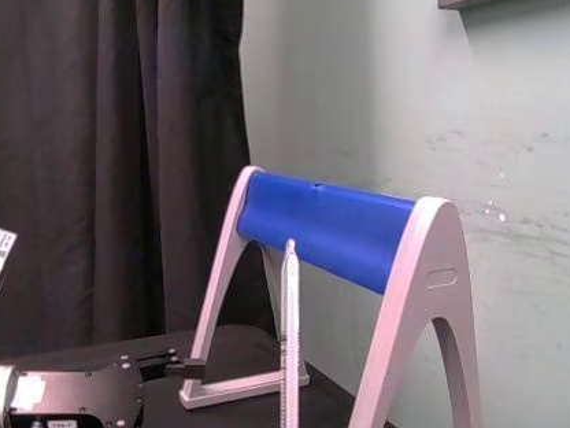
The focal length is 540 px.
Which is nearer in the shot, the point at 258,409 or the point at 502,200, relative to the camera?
the point at 258,409

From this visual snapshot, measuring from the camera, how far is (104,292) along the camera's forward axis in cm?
106.6

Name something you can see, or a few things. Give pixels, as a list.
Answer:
- thermometer (288, 347)

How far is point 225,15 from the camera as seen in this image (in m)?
1.056

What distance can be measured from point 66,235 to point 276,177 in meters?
0.747

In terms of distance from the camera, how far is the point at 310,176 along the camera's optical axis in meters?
1.200

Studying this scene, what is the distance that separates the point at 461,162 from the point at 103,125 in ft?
2.137

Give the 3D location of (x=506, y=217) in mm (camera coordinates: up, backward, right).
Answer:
(-6, -753, 301)

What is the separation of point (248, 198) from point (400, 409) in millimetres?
599

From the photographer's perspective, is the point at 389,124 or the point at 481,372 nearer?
the point at 481,372

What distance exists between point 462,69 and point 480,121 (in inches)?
3.30

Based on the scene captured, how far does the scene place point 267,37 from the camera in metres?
1.321

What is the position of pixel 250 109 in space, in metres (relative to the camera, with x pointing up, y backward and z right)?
(0.271, -1.432, -0.093)

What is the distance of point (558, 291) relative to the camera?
0.689 metres

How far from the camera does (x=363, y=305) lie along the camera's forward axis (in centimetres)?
105.8

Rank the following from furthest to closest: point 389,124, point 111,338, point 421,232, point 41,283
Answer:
point 41,283 > point 111,338 > point 389,124 > point 421,232

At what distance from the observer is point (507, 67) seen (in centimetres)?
74.3

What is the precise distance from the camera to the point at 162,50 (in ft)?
3.130
